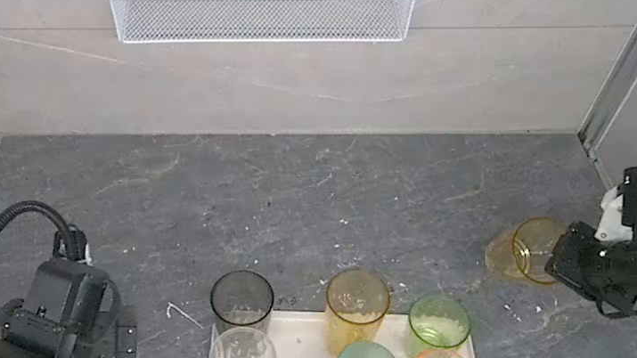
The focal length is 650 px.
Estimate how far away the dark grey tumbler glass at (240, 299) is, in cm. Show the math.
Real size ≈ 8.8 cm
Opposite edges: (208, 299), (273, 299)
Size in the image = 273 − 208 = 65 px
Depth = focal length × real size ÷ size in the image = 650 × 8.8 ÷ 65 = 88.0 cm
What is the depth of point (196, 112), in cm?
123.9
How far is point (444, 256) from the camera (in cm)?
106.9
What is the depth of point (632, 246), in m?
0.603
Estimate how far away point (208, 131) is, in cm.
125.6
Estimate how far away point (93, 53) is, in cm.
113.0
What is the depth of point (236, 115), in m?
1.235
